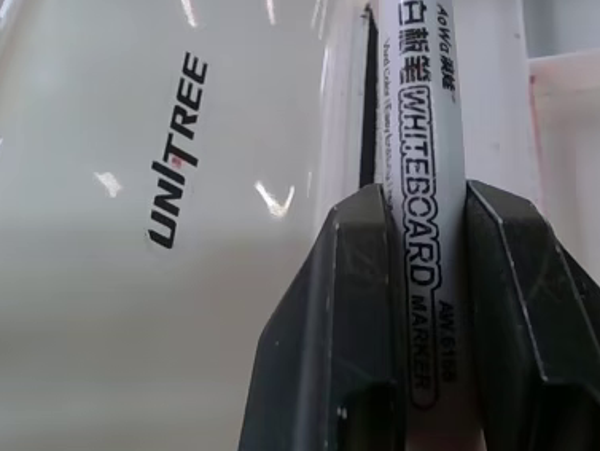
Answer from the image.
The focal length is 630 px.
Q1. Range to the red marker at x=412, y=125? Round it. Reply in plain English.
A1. The red marker at x=412, y=125 sits about 9 cm away.

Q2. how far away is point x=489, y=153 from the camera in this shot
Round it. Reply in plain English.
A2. Estimated at 17 cm.

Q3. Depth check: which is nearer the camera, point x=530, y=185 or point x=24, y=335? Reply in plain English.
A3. I'd say point x=24, y=335.

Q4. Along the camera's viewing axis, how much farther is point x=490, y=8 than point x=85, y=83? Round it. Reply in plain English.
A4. Roughly 4 cm farther from the camera.

